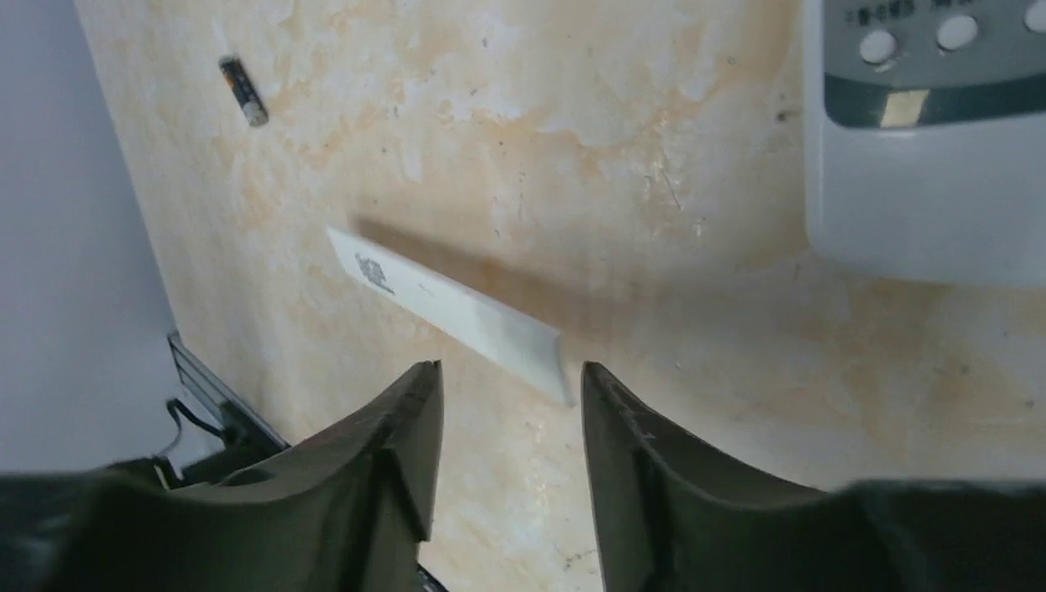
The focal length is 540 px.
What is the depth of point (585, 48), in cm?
14.1
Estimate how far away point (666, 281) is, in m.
0.145
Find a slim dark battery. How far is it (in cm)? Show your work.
Position in the image: (230, 64)
Edges: (226, 57), (261, 125)
Size in the image = √((261 - 226)² + (125 - 57)²) = 76 px
Physical size ≈ 4.4 cm
Distance = focal length × physical size / size in the image = 540 × 4.4 / 76 = 31.3 cm
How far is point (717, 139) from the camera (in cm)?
12.4
